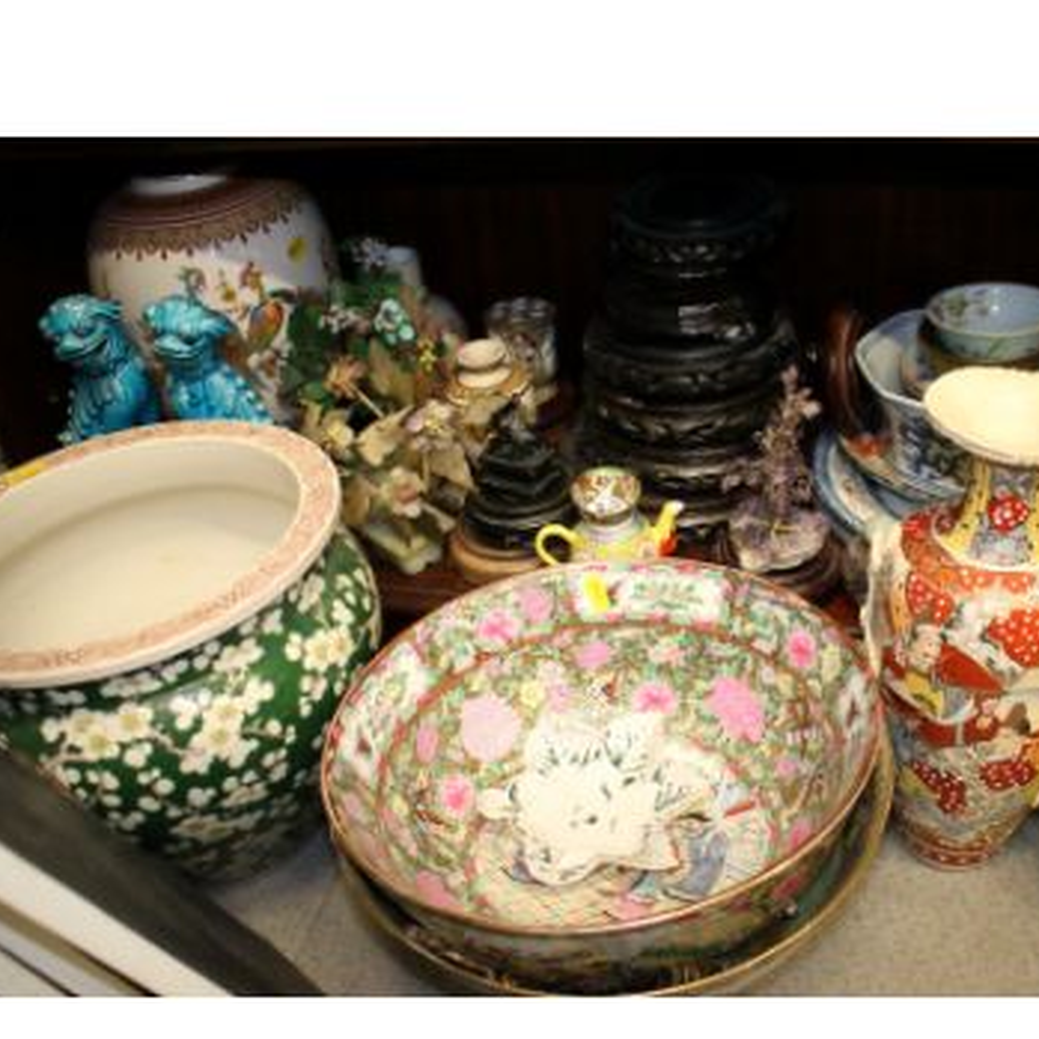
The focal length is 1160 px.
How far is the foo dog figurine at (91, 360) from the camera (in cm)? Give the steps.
Edges: (81, 294), (110, 434)
Actual span ≈ 16.7 cm
Apparent span = sqrt((110 - 81)^2 + (434 - 294)^2) = 143 px
Depth = focal length * actual span / apparent span = 1160 * 16.7 / 143 = 135.5 cm
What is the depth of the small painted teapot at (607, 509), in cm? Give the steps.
Edges: (534, 536), (677, 525)
Actual span ≈ 16.1 cm
Apparent span = sqrt((677 - 534)^2 + (536 - 525)^2) = 143 px
Depth = focal length * actual span / apparent span = 1160 * 16.1 / 143 = 130.6 cm
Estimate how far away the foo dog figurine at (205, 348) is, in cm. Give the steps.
Edges: (170, 296), (225, 420)
Actual span ≈ 15.8 cm
Apparent span = sqrt((225 - 170)^2 + (420 - 296)^2) = 136 px
Depth = focal length * actual span / apparent span = 1160 * 15.8 / 136 = 134.8 cm
